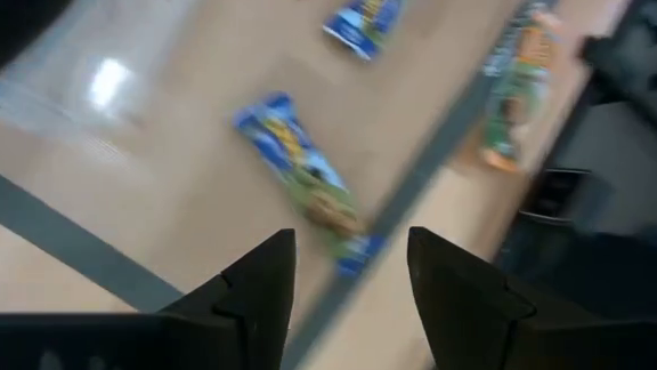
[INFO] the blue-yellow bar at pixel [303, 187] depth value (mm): 262
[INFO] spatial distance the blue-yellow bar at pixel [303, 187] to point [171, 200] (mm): 93
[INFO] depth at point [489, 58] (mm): 315
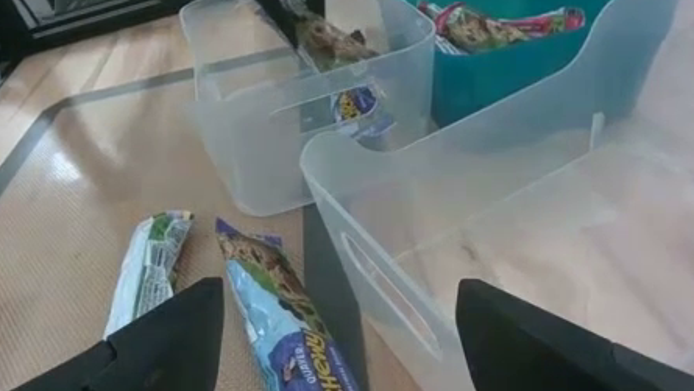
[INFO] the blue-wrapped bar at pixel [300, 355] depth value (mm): 189
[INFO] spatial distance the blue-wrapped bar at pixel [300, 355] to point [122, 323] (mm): 91
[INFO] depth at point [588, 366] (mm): 70
